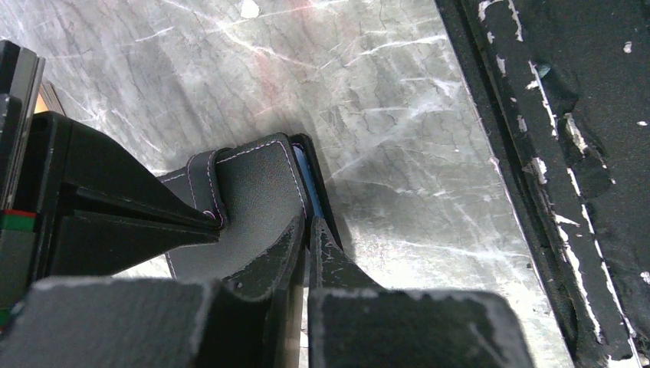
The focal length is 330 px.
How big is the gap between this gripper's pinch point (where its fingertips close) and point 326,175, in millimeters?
25

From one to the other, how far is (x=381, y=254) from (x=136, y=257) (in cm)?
10.2

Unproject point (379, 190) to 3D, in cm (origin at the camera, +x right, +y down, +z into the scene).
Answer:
(2.5, 0.2, 14.8)

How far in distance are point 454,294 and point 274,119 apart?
0.459 ft

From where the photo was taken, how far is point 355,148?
0.148 meters

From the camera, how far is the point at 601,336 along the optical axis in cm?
12.5

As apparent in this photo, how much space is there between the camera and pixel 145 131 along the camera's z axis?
0.202 metres

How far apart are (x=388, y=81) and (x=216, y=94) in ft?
0.297

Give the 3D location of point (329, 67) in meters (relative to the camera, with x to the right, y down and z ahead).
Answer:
(0.003, -0.052, 0.143)

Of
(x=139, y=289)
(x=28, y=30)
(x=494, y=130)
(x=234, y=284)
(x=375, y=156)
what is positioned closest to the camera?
(x=139, y=289)

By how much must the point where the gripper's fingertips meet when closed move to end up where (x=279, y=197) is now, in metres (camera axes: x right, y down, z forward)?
(-0.015, -0.012, 0.004)

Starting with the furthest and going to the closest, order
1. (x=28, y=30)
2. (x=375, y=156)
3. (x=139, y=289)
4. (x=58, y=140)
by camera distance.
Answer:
(x=28, y=30), (x=375, y=156), (x=58, y=140), (x=139, y=289)

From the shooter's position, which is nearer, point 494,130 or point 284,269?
point 284,269

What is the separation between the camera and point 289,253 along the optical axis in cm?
9.8

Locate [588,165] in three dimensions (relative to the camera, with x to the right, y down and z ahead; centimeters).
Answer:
(9.1, -0.7, 11.3)

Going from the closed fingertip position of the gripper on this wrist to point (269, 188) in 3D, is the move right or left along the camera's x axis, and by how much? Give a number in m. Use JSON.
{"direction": "left", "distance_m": 0.019}

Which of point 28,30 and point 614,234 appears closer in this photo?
point 614,234

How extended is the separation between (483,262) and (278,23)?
137mm

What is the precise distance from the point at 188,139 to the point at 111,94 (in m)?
0.067

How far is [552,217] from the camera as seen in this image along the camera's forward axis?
12.2cm

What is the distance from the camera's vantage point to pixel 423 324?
0.031 metres

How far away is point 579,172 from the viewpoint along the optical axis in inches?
4.52

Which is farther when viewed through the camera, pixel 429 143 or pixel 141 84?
pixel 141 84

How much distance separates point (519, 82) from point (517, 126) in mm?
15

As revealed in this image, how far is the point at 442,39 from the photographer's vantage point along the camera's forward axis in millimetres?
123

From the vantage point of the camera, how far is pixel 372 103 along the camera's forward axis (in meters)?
0.140

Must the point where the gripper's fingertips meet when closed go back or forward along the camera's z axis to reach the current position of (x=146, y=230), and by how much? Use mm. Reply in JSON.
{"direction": "back", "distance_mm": 24}
